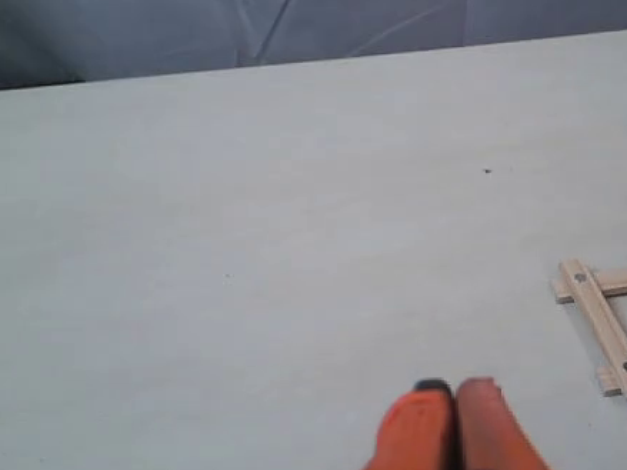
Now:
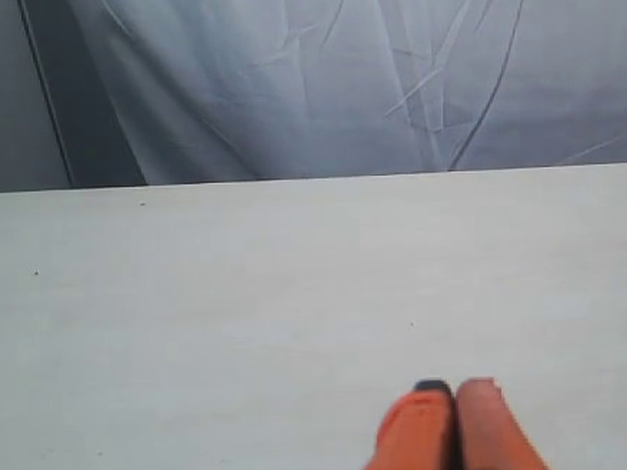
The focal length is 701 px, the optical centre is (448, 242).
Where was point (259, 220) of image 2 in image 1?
[42, 143]
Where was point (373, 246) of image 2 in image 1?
[179, 173]
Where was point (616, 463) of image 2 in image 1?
hidden
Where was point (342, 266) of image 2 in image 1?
[145, 202]
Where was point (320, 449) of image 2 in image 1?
[138, 433]
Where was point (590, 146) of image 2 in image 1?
[413, 14]
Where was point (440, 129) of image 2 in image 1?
[248, 0]
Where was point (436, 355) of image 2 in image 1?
[252, 309]
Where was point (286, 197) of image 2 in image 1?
[72, 107]
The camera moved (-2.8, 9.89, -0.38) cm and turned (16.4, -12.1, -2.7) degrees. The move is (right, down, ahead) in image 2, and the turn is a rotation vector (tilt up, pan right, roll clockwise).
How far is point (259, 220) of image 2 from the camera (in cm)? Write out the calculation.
Same point in image 1: (42, 143)
Lens distortion: small
With the camera's turn undone = (42, 143) rotated by (-16.4, 12.1, 2.7) degrees = (222, 331)
Shift in y = 331 - 220 = 111 px
Pixels from centre = 331 - 242 = 89 px
Depth = (focal length × move down - pixels from centre × move ahead) / shift = (701 × 9.89 - 89 × (-0.38)) / 111 = (6932.89 - (-33.82)) / 111 = 6966.71 / 111 = 62.8 cm
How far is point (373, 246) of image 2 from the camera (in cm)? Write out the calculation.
Same point in image 1: (179, 173)
Lens distortion: small
With the camera's turn undone = (179, 173) rotated by (-16.4, 12.1, 2.7) degrees = (336, 366)
Shift in y = 366 - 246 = 120 px
Pixels from centre = 366 - 242 = 124 px
Depth = (focal length × move down - pixels from centre × move ahead) / shift = (701 × 9.89 - 124 × (-0.38)) / 120 = (6932.89 - (-47.12)) / 120 = 6980.01 / 120 = 58.2 cm
